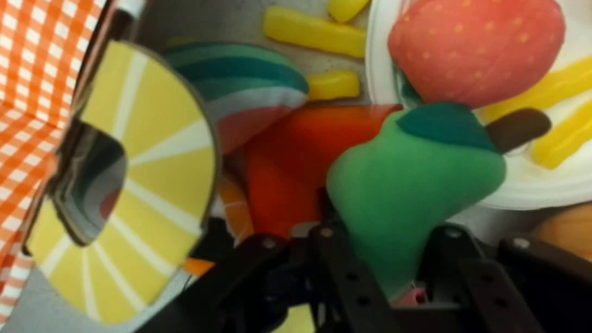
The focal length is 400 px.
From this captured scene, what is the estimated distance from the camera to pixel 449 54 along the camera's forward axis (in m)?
0.134

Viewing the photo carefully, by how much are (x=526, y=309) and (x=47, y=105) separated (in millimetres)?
214

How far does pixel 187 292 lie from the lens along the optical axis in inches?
3.86

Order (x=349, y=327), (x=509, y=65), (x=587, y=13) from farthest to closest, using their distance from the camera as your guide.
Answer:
(x=587, y=13) > (x=509, y=65) > (x=349, y=327)

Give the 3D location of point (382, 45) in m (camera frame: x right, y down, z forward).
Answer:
(0.035, -0.049, 0.162)

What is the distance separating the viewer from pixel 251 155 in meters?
0.164

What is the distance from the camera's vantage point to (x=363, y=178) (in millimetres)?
131

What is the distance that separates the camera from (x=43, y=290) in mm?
280

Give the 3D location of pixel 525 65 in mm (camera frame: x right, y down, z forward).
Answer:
(74, -32, 130)

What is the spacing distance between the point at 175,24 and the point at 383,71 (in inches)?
3.74

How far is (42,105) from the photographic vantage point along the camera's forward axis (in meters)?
0.197

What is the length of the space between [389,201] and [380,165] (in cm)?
1.2

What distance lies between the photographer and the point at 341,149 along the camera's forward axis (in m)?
0.155

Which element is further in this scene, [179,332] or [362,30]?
[362,30]

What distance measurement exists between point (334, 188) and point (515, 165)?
9.6 cm

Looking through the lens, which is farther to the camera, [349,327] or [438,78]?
[438,78]

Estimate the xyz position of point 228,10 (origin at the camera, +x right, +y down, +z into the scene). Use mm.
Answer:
(-30, -69, 177)

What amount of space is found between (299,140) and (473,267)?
0.260 ft

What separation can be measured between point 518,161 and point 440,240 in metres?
0.084

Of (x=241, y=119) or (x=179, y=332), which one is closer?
(x=179, y=332)

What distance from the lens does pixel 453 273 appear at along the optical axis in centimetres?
10.6

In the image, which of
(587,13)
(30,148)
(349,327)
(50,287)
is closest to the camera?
(349,327)

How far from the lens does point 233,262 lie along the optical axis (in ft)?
0.361
